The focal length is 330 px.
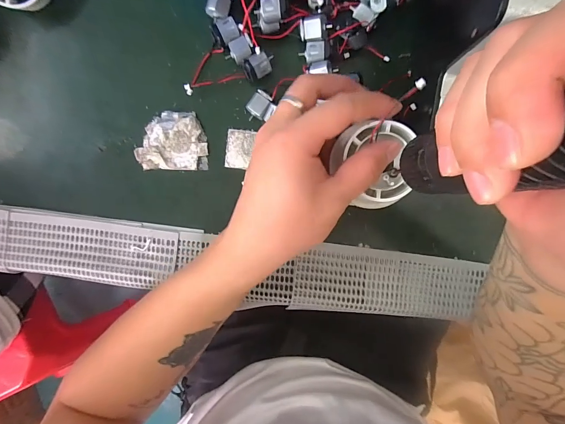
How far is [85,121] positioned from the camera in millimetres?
313

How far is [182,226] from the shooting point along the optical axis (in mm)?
313

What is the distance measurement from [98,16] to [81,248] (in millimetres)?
218

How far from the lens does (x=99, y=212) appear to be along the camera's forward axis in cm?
32.6

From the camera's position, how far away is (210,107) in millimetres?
305

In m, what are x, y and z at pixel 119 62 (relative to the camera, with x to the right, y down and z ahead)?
(-0.154, -0.142, 0.308)

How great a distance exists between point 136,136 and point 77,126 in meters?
0.061

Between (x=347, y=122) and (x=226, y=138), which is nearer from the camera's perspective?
(x=347, y=122)

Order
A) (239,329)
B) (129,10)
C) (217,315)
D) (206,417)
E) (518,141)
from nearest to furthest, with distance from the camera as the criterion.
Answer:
(518,141)
(217,315)
(129,10)
(206,417)
(239,329)

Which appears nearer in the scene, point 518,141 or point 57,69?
point 518,141

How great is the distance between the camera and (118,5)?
0.299 metres

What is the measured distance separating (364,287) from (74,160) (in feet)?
1.003

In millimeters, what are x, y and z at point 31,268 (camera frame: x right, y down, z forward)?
(-247, 56, 321)

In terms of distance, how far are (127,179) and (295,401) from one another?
10.58 inches

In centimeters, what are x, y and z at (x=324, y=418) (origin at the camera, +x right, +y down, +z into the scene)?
(3.8, 18.4, 29.1)

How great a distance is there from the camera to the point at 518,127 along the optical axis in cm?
8.6

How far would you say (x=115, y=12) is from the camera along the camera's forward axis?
0.301 m

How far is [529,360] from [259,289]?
207 millimetres

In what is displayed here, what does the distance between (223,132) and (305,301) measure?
0.581 feet

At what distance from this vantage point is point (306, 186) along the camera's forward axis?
19.3 cm

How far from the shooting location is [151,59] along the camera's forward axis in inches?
12.06

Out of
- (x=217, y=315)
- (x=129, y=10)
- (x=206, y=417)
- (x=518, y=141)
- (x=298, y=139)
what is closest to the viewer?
(x=518, y=141)

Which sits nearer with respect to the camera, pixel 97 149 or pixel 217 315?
pixel 217 315
